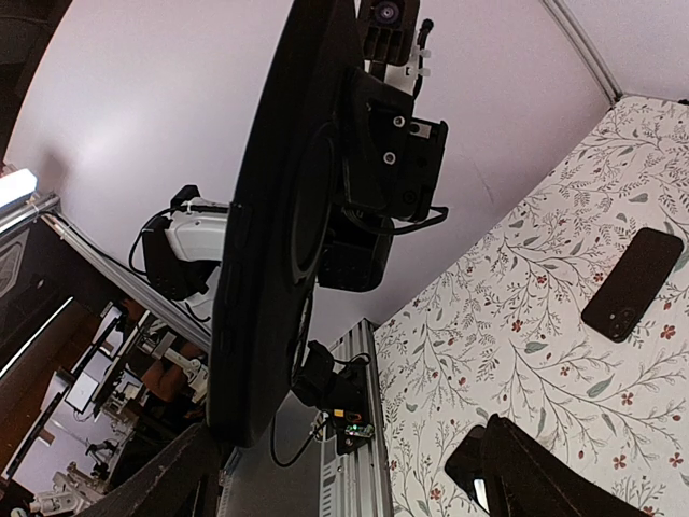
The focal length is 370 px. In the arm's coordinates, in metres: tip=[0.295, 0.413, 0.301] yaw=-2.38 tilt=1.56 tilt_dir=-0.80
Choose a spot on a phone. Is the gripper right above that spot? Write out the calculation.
Phone: at (628, 291)
Where the gripper would land: below the image
Offset right in the image ≈ 0.153 m
Offset up in the image ≈ 0.215 m
Image right, in the arm's axes = (cos(yaw), sin(yaw)) = (cos(-2.38), sin(-2.38)) = (-0.724, -0.690)
Image up, in the arm's axes = (-sin(yaw), cos(yaw)) = (0.690, -0.724)
Move = offset right * image right + offset up * image up = 0.153 * (-0.724, -0.690) + 0.215 * (0.690, -0.724) = (0.038, -0.261) m
New position = tip + move = (0.295, 0.413) + (0.038, -0.261) = (0.333, 0.152) m
Length of the move = sqrt(0.038^2 + (-0.261)^2) = 0.264 m
Lined up (within 0.02 m)? 0.264 >= 0.02, so no
